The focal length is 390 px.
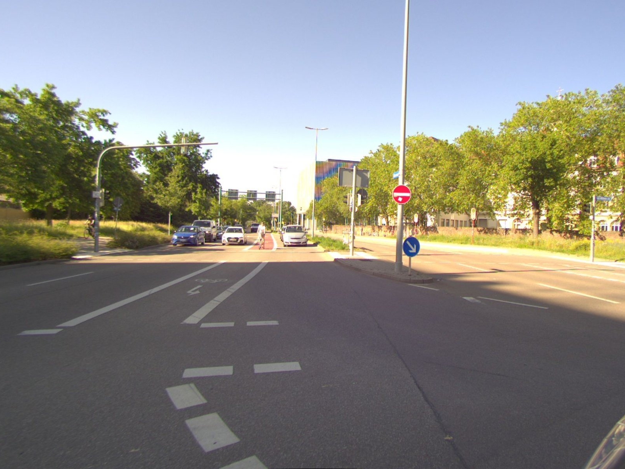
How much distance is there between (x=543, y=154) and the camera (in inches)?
1267

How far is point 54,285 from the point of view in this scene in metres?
9.63

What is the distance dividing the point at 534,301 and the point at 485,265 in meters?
7.82

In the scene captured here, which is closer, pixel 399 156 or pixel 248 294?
pixel 248 294

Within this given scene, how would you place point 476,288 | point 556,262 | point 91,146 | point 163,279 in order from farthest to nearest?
1. point 91,146
2. point 556,262
3. point 163,279
4. point 476,288

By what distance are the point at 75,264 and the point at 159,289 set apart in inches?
299

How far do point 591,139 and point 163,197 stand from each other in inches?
1941

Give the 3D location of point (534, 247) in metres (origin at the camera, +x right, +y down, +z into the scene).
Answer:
(16.41, 0.96, 28.37)

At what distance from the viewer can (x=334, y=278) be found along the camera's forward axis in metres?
11.3

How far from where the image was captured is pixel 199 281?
419 inches

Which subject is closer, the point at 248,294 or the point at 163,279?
the point at 248,294

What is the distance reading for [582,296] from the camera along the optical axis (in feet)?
27.7

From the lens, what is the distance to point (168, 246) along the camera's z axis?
26441mm

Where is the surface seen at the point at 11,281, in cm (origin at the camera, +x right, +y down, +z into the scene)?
(-782, 117, 1023)

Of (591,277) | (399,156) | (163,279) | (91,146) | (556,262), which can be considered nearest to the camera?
(163,279)

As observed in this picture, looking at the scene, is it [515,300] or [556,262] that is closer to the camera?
[515,300]

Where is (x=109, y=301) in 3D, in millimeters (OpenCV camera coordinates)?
(-3966, 1262, 7644)

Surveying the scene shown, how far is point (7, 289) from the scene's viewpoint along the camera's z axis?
29.1 feet

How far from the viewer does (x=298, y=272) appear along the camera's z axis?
1249cm

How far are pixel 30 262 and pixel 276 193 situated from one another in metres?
55.7

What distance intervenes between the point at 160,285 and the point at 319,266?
6.38m

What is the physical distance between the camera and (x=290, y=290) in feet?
29.7

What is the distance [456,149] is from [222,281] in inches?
2175
